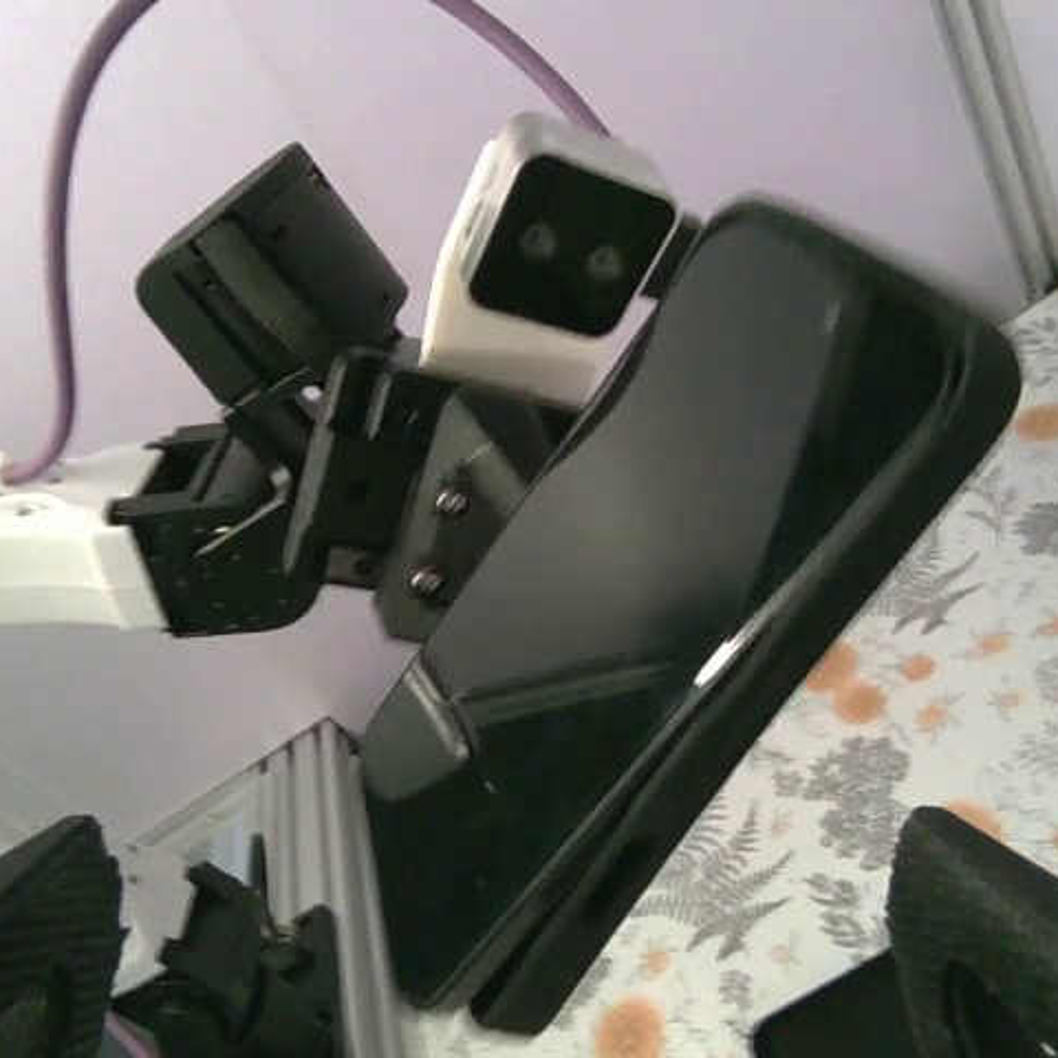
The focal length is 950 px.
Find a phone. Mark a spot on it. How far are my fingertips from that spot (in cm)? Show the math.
Where the fingertips would meet: pixel (512, 874), depth ≈ 9.5 cm
Phone: pixel (790, 424), depth ≈ 13.1 cm
Forward = object depth − fingertip depth = 13.1 − 9.5 = 3.6 cm
Right of the fingertips ≈ 3.9 cm
Down from the fingertips ≈ -5.0 cm
Distance = √(forward² + right² + down²) = √(3.6² + 3.9² + (-5.0)²) = 7.3 cm
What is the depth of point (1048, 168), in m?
0.732
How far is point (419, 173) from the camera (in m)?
0.669
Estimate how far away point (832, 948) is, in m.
0.466
